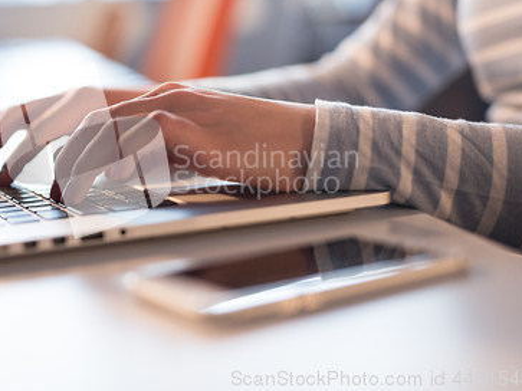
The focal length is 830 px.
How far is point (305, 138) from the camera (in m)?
0.442
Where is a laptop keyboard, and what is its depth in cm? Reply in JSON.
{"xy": [35, 203], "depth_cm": 44.0}
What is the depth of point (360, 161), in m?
0.442
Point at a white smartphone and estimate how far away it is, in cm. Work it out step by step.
Location: (288, 276)
Endpoints: (135, 293), (463, 259)
Apparent size = sqrt((463 - 135)^2 + (293 - 259)^2) = 330 px
Actual size ≈ 13.7 cm
Depth = focal length * actual size / apparent size = 830 * 13.7 / 330 = 34.5 cm
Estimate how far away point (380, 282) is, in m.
0.346
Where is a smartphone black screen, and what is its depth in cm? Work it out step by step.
Location: (304, 263)
Endpoints: (180, 275), (424, 252)
Apparent size = sqrt((424 - 180)^2 + (275 - 252)^2) = 245 px
Actual size ≈ 10.6 cm
Depth = focal length * actual size / apparent size = 830 * 10.6 / 245 = 35.9 cm
